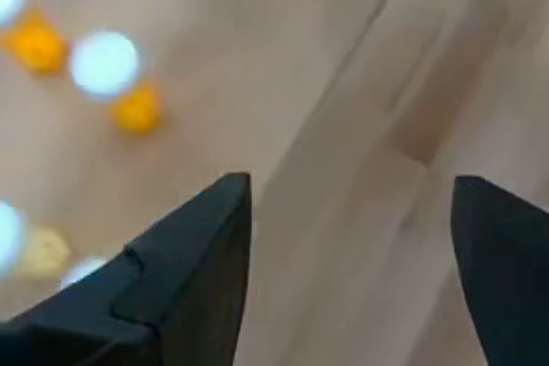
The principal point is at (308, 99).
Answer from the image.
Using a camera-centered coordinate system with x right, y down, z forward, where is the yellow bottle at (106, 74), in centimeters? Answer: (-7.7, -0.9, 23.7)
